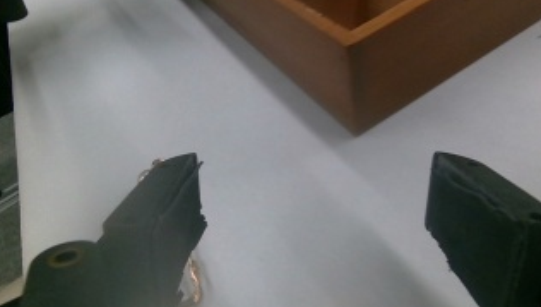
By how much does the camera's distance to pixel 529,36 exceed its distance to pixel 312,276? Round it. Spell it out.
five centimetres

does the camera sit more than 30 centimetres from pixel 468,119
no

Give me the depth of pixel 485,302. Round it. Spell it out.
seven centimetres

